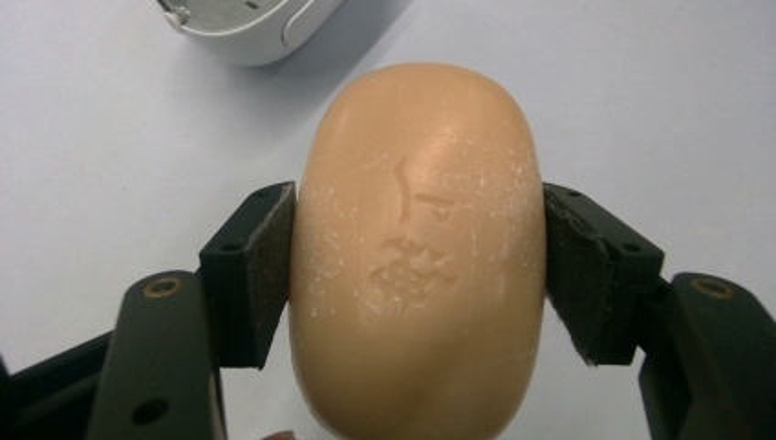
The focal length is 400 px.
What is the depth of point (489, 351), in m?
0.077
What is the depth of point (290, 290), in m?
0.091
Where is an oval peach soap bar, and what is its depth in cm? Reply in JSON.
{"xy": [416, 299], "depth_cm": 7.5}
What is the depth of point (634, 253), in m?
0.070
